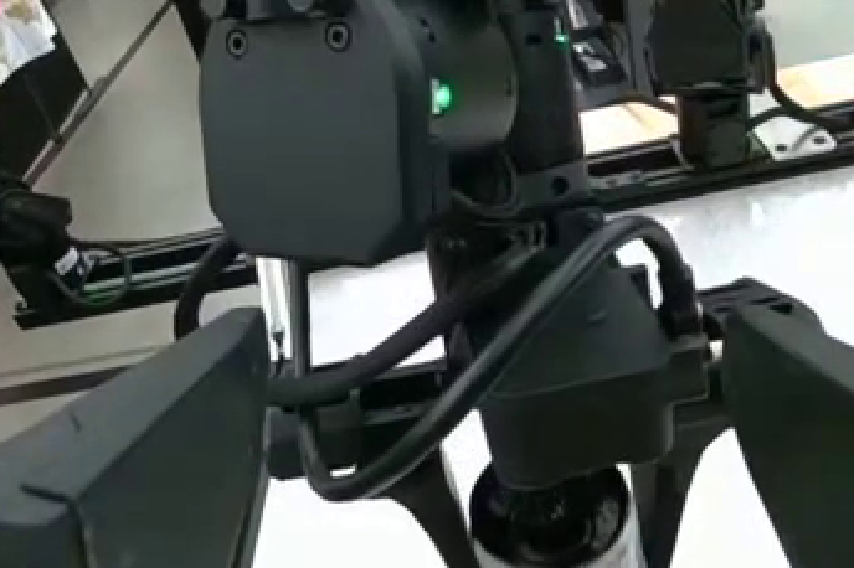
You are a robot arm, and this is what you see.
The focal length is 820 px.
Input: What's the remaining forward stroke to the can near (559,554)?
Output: Looking down the gripper's axis, the fingertips are behind the can near (559,554) by 10.0 centimetres.
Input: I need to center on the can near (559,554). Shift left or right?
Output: The can near (559,554) lies to the gripper's right.
